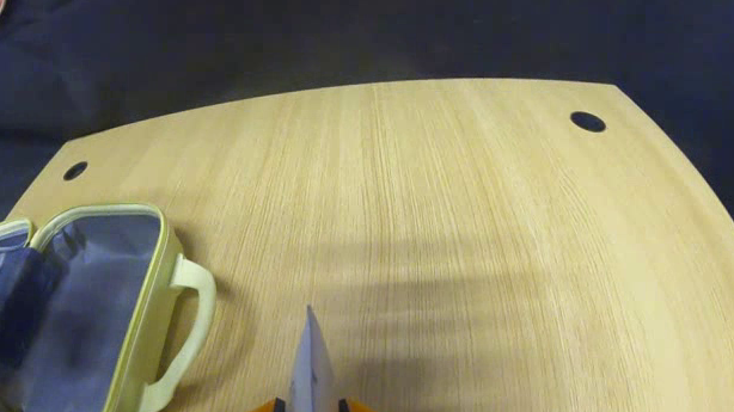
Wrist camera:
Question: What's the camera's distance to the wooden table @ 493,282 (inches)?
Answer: 13.3

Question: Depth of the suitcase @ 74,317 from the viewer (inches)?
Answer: 12.5

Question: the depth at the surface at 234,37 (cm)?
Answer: 50.7

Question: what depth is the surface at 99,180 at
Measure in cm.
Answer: 54.9

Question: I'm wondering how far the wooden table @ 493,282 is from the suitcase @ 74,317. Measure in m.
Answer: 0.437

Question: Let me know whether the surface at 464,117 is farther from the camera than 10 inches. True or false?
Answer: true

